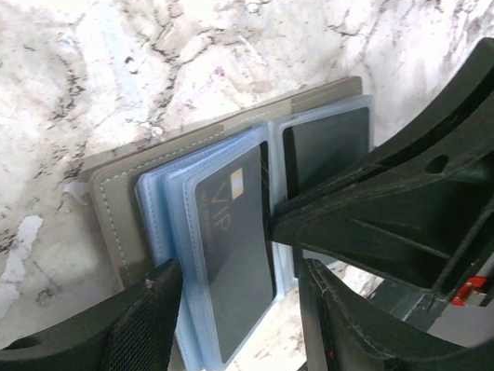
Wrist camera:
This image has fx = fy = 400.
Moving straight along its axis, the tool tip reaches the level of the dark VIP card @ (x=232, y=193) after 0.03 metres.
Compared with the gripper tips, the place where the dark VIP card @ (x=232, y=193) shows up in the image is higher.
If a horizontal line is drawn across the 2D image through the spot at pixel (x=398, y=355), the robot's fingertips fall above it.
